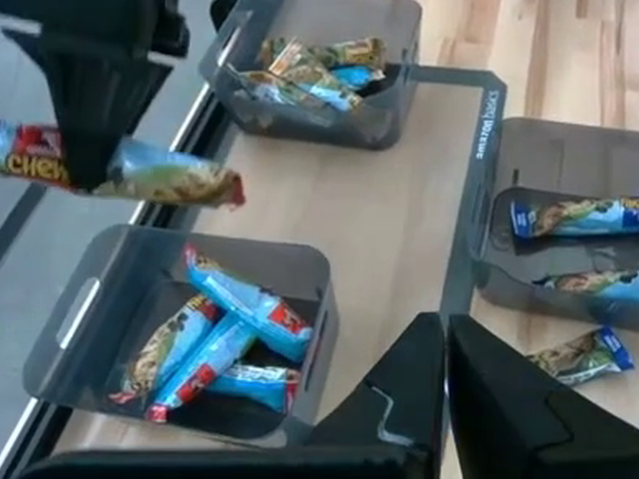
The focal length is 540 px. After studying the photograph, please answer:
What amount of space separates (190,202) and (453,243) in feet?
0.81

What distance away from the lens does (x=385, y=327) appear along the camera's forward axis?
0.43 metres

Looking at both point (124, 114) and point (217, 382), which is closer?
point (124, 114)

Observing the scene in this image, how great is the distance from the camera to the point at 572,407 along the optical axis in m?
0.06

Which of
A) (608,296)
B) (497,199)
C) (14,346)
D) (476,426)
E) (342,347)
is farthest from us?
(14,346)

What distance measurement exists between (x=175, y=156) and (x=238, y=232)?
227mm

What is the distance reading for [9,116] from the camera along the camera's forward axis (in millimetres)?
2004

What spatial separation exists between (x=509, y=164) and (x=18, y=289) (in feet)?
5.03

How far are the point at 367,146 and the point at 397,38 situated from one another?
125mm

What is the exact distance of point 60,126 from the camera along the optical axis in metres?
0.27

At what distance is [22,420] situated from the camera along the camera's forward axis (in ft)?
1.50

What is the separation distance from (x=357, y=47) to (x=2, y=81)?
1987 mm

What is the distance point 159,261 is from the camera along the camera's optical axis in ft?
1.53

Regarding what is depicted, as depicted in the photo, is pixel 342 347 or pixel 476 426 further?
pixel 342 347

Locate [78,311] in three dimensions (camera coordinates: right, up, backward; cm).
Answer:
(-17.9, -5.4, -43.0)

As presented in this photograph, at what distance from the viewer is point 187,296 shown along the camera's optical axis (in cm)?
48.2

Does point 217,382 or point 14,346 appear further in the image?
point 14,346

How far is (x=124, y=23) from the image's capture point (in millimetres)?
194

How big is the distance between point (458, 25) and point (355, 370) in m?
0.42

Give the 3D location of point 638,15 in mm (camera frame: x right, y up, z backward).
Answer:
(356, 252, -554)

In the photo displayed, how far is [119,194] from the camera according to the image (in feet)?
0.94

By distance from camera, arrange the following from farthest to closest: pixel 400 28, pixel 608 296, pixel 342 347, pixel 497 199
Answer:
pixel 400 28 > pixel 497 199 > pixel 342 347 > pixel 608 296

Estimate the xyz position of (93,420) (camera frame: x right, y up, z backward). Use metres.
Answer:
(-0.176, -0.143, -0.447)
